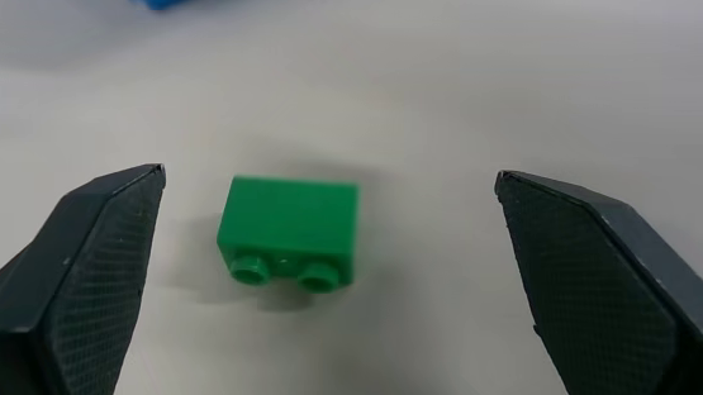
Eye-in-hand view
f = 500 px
Input: Before I do anything, I need to know how wide the two-stud brick is.
Output: Approximately 3.0 cm.
Input: i need the depth for the two-stud brick
Output: Approximately 10.9 cm.
